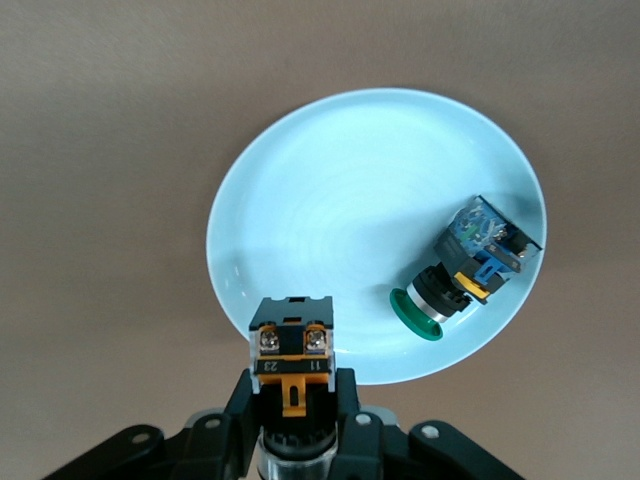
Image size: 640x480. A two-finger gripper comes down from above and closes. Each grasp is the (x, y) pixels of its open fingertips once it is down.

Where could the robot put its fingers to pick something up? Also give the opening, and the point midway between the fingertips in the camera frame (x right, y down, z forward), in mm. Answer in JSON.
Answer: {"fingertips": [[392, 247], [517, 278]], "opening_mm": 78, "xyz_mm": [75, 11, 219]}

